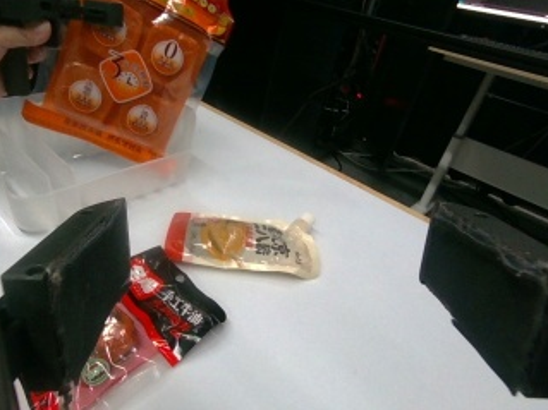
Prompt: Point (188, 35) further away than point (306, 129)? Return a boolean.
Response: false

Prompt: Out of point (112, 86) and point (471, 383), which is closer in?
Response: point (471, 383)

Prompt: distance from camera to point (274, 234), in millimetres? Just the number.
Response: 414

